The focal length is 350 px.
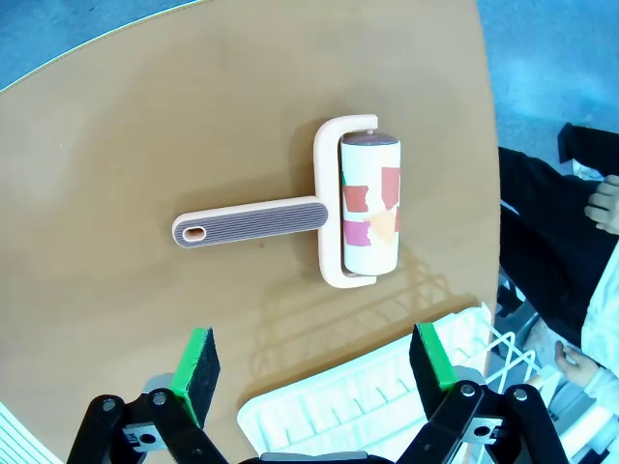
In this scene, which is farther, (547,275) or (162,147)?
(547,275)

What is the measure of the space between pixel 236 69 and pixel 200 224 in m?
0.112

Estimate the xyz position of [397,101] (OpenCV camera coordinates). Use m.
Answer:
(0.073, -0.111, 0.266)

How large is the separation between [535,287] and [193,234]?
75.5 centimetres

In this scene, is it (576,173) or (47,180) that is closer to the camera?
(47,180)

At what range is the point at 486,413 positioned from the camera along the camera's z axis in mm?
88

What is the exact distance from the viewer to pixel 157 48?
198mm

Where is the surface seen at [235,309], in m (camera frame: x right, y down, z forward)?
(-0.061, 0.060, 0.285)

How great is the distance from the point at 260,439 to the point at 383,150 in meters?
0.309

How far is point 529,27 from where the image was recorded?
108.4 cm

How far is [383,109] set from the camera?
10.45 inches

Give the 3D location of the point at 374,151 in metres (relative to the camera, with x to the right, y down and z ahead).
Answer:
(0.044, -0.058, 0.228)

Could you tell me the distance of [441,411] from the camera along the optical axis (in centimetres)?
8.5

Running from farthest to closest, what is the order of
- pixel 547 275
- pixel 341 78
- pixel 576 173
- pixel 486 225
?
pixel 576 173, pixel 547 275, pixel 486 225, pixel 341 78

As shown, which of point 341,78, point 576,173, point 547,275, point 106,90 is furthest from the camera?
point 576,173

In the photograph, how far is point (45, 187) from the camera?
20.3 cm

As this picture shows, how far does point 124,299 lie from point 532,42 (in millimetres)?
1654

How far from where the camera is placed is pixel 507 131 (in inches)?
48.22

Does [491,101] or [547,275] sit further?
[547,275]

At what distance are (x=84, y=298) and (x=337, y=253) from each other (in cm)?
20.8

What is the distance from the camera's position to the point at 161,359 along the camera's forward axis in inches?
11.02

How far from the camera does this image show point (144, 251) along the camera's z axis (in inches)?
9.62

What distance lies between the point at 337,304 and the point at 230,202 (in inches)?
5.35
